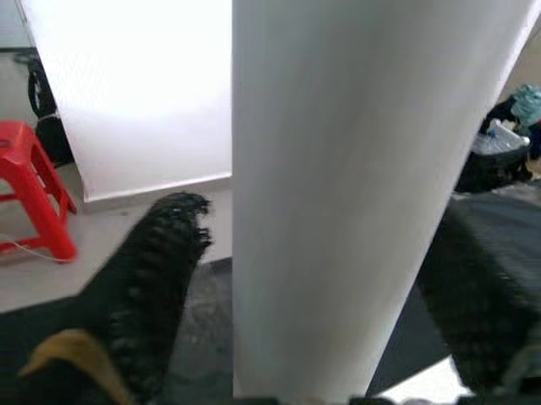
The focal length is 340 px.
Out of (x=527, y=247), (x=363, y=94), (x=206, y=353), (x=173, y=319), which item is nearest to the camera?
(x=363, y=94)

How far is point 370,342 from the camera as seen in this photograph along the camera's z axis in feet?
0.252

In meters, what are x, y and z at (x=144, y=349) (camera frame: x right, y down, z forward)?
(-0.023, 0.028, 0.063)

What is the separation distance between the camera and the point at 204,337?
0.696 feet

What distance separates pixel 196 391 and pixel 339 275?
6.47 inches

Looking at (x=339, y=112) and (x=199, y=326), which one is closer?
(x=339, y=112)

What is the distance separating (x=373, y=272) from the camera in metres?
0.062

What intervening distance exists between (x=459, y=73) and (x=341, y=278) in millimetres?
38

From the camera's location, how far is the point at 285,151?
0.057 m

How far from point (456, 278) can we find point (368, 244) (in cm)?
2.3

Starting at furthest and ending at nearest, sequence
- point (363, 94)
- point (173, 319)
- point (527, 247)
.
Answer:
point (527, 247), point (173, 319), point (363, 94)

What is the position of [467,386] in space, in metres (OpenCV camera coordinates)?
(0.038, 0.037, 0.067)

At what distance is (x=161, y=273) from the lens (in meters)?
0.069

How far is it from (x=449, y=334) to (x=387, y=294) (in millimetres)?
16

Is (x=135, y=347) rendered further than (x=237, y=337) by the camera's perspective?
No

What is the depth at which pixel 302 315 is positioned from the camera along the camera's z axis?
0.068 metres

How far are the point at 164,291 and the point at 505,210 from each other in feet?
1.226

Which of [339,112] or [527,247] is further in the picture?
[527,247]

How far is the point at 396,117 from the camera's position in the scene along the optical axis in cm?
5.0

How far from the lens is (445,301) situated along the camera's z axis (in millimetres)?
71

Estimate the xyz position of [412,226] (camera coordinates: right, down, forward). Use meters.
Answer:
(0.025, 0.005, 0.060)

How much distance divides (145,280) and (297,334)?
3.3cm

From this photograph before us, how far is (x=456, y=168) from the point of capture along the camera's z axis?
6.2 cm
